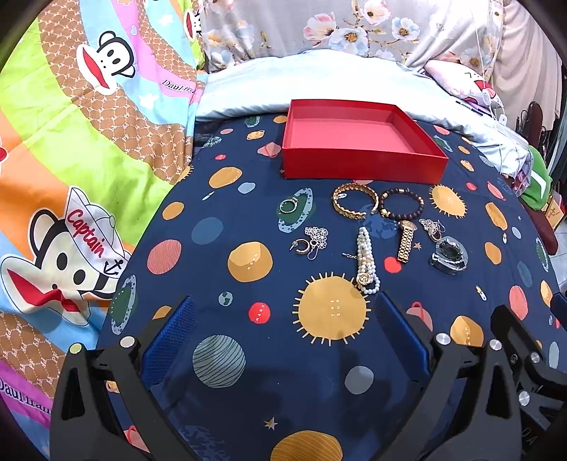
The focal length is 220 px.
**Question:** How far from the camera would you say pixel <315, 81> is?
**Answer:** around 57.4 cm

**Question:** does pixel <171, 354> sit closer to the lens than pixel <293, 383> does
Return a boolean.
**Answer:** true

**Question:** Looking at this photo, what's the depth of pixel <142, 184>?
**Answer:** around 32.5 cm

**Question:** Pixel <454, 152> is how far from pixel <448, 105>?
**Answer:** around 36.6 cm

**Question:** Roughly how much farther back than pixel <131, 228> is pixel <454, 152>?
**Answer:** around 4.9 cm

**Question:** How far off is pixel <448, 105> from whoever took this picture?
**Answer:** around 50.3 cm

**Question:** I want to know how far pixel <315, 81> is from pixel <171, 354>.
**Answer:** around 74.5 cm

